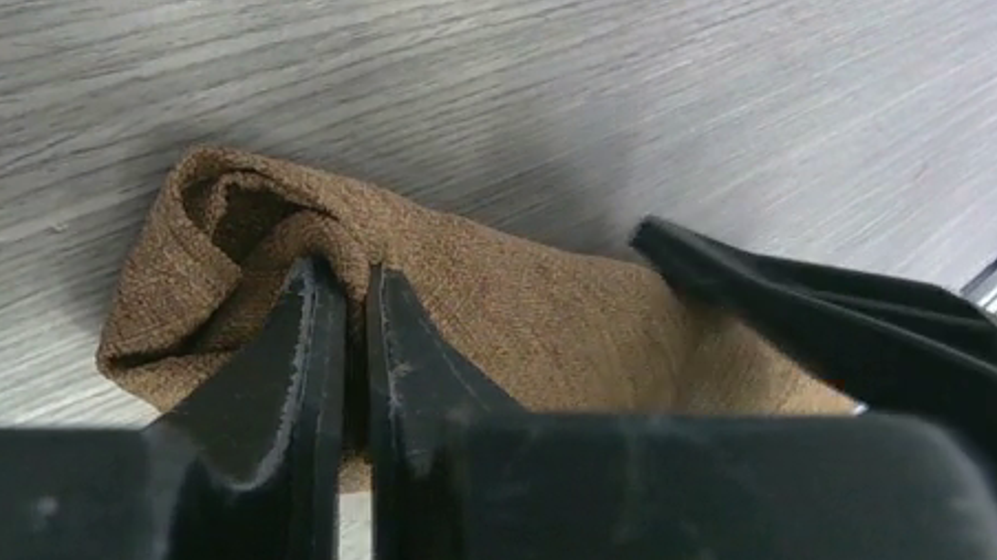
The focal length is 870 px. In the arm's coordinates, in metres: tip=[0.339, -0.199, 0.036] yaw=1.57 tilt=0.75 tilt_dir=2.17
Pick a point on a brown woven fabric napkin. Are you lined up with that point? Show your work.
Brown woven fabric napkin: pixel (572, 331)
Going straight down, the gripper lands at: (274, 221)
Gap right in the picture ≈ 0.053 m
Gap up in the picture ≈ -0.031 m
Picture right, in the arm's axes = (cos(yaw), sin(yaw)) = (cos(1.57), sin(1.57)) = (0.001, 1.000)
Picture up, in the arm's axes = (-sin(yaw), cos(yaw)) = (-1.000, 0.001)
Move = gap right × picture right + gap up × picture up = 0.053 × (0.001, 1.000) + (-0.031) × (-1.000, 0.001) = (0.031, 0.053) m
Goal = tip + move = (0.339, -0.199) + (0.031, 0.053) = (0.370, -0.146) m
Distance to move = √(0.031² + 0.053²) = 0.061 m
Lined up (within 0.02 m)? 0.061 ≥ 0.02, so no
